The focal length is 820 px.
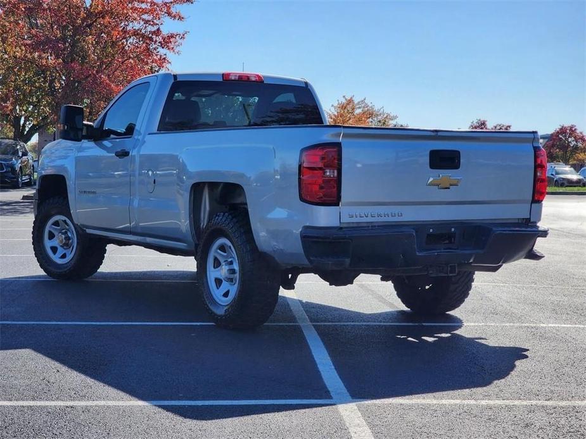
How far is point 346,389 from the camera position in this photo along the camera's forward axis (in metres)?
5.00

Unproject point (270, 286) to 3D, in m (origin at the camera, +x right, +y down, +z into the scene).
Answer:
(-0.18, 0.52, 6.43)

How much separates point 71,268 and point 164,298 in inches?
56.8

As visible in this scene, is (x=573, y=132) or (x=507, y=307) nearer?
(x=507, y=307)

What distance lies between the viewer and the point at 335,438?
13.5 ft

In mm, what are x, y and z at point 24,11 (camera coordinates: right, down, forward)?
(-7952, -6161, 24297)

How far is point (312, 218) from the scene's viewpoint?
575 centimetres

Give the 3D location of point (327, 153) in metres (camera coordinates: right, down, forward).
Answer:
(0.24, -0.46, 5.67)

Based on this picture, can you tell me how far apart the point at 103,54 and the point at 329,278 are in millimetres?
20656

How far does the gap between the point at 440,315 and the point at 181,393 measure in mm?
3434

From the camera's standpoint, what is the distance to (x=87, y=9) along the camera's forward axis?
2452cm

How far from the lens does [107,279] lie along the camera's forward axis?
9.45 meters

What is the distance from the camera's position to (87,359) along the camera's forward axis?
18.6 feet

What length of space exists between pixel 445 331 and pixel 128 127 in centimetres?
368

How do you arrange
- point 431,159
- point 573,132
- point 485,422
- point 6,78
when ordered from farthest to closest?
point 573,132
point 6,78
point 431,159
point 485,422

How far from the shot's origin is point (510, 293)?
29.4 ft

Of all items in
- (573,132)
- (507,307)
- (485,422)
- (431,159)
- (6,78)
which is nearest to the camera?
(485,422)

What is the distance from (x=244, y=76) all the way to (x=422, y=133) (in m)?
2.78

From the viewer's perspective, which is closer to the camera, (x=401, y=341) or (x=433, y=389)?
(x=433, y=389)

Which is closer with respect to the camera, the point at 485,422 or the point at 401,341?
the point at 485,422

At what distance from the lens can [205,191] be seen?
709 cm

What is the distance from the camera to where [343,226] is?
19.0 feet

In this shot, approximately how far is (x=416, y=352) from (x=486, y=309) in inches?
82.1
